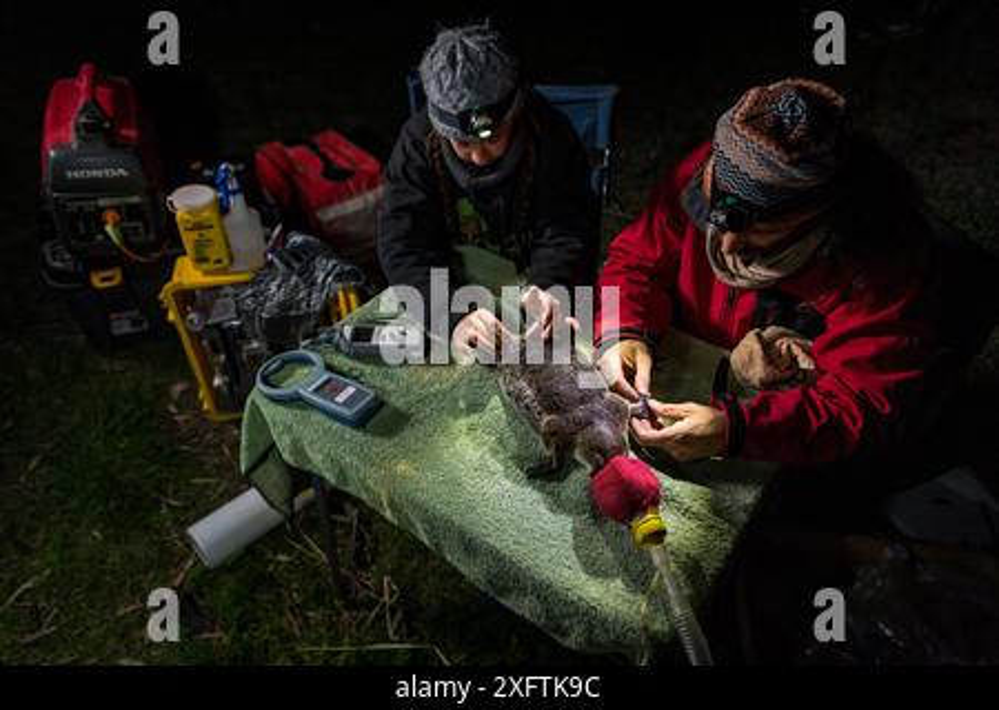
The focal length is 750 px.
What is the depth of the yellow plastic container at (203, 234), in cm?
294.3
